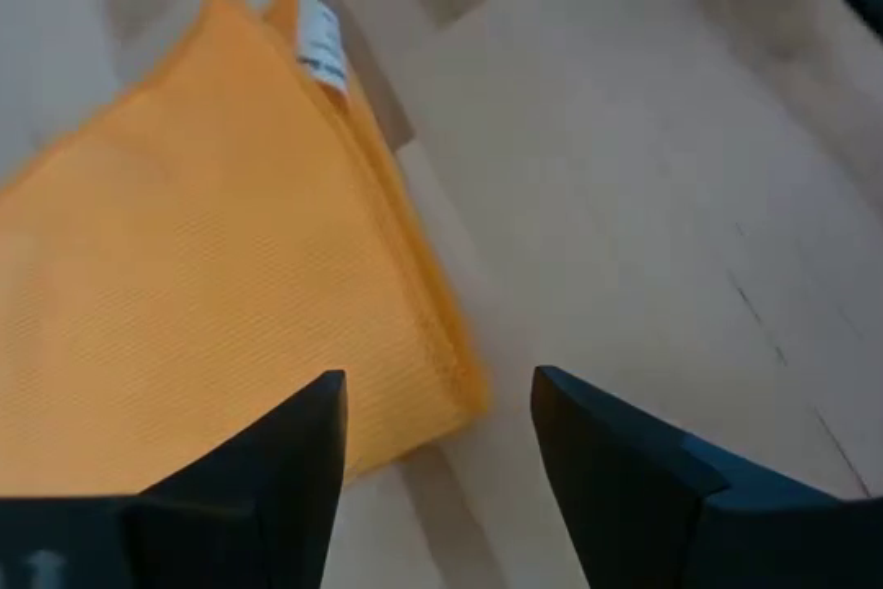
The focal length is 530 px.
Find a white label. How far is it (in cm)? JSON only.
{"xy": [322, 58], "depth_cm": 16.1}
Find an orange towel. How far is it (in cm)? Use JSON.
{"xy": [192, 267], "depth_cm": 17.3}
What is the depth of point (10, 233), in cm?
20.5
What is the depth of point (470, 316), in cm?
14.0
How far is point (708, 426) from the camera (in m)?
0.117
